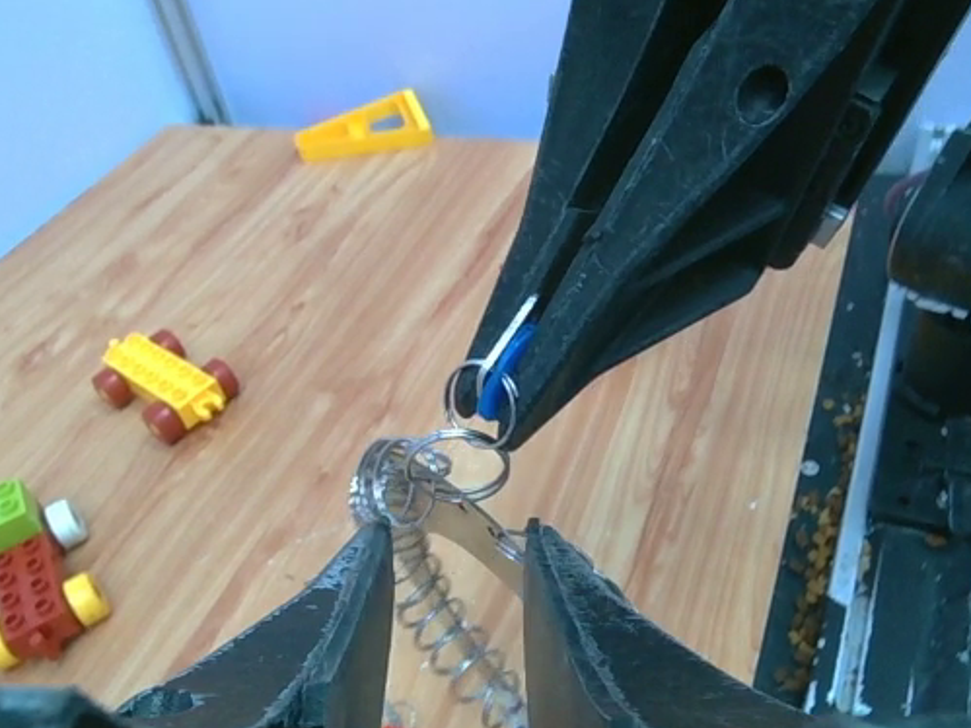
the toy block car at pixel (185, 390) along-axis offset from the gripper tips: 28.0 centimetres.
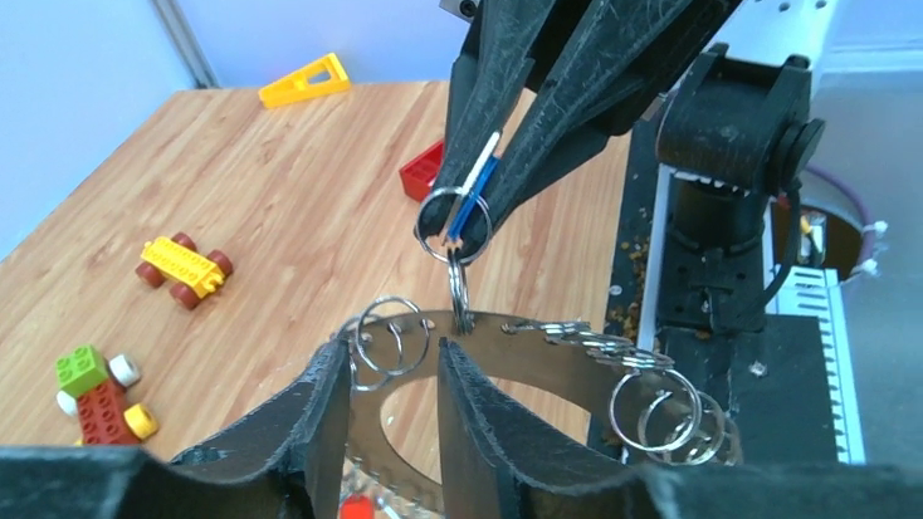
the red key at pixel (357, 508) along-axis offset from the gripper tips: 3.1 centimetres.
